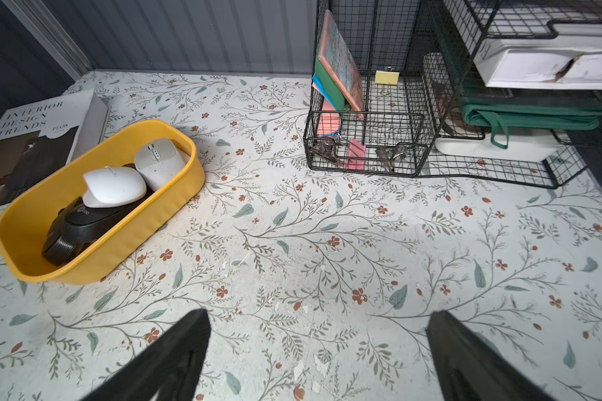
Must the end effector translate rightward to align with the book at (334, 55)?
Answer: yes
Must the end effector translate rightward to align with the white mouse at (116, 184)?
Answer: no
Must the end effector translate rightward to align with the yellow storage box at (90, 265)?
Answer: no
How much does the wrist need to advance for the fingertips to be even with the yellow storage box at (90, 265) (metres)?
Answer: Roughly 0.157 metres ahead of the tips.
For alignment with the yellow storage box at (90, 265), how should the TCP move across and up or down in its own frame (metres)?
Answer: You'd move 0.294 metres to the left and 0.122 metres down.
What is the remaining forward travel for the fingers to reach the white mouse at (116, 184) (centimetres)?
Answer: 21.6 centimetres ahead.
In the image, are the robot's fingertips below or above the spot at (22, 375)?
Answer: In the image, the robot's fingertips are above the spot at (22, 375).
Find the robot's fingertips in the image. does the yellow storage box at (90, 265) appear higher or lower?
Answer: The yellow storage box at (90, 265) is higher in the image.
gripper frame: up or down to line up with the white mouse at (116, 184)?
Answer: In gripper coordinates, pointing straight at the white mouse at (116, 184) requires the gripper to move down.
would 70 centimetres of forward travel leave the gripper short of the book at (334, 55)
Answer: no
